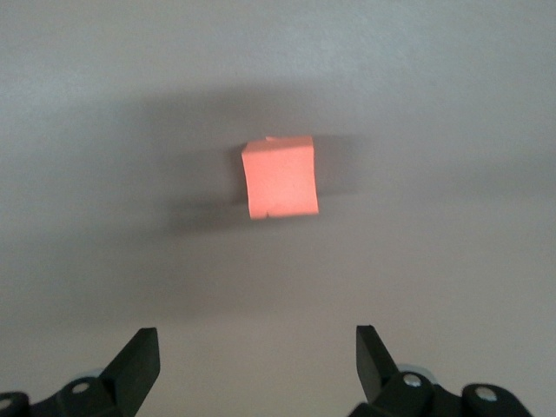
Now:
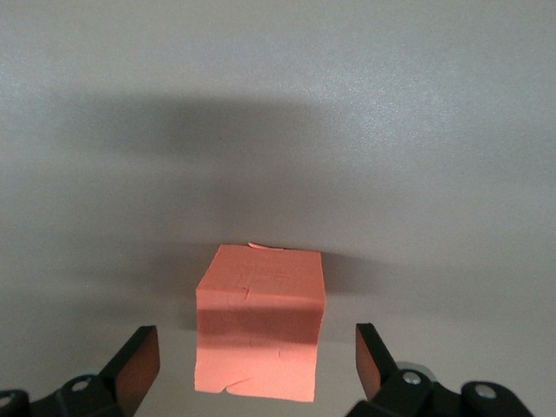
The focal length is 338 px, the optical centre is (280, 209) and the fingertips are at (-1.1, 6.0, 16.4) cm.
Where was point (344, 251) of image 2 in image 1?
[329, 132]
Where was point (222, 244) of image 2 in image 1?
[249, 141]
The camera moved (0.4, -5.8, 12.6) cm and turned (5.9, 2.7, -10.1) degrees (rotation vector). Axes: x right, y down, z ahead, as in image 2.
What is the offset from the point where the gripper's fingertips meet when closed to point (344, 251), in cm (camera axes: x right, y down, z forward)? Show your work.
Same point in image 1: (329, 132)
Lens distortion: small
With the camera's turn undone = (329, 132) rotated by (-5.9, -2.7, 10.1) degrees = (322, 176)
Disparity in y = 176 - 251 = -75 px
Pixels from centre = 176 - 209 = -33 px
Depth = (focal length * move down - pixels from centre * move ahead) / disparity = (338 * (-5.8) - (-33) * 12.6) / (-75) = (-1960.4 - (-415.8)) / (-75) = -1544.6 / (-75) = 20.6 cm
Right of the camera = (x - centre x) * depth / focal length = (344 - 280) * 20.6 / 338 = 3.9 cm
Down from the camera = (y - centre y) * depth / focal length = (251 - 209) * 20.6 / 338 = 2.6 cm
From the fingertips = (right, down, depth) - fingertips = (3.9, 2.6, 20.6) - (-1.1, 6.0, 16.4) = (5.0, -3.4, 4.2) cm
Between the fingers? no
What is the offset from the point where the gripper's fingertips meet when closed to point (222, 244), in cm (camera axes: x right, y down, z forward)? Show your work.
Same point in image 1: (249, 141)
Lens distortion: small
With the camera's turn undone = (249, 141) rotated by (-5.9, -2.7, 10.1) degrees = (243, 171)
Disparity in y = 171 - 244 = -73 px
Pixels from centre = 171 - 209 = -38 px
Depth = (focal length * move down - pixels from centre * move ahead) / disparity = (338 * (-5.8) - (-38) * 12.6) / (-73) = (-1960.4 - (-478.8)) / (-73) = -1481.6 / (-73) = 20.3 cm
Right of the camera = (x - centre x) * depth / focal length = (222 - 280) * 20.3 / 338 = -3.5 cm
Down from the camera = (y - centre y) * depth / focal length = (244 - 209) * 20.3 / 338 = 2.1 cm
From the fingertips = (right, down, depth) - fingertips = (-3.5, 2.1, 20.3) - (-1.1, 6.0, 16.4) = (-2.4, -3.9, 3.9) cm
Between the fingers? no
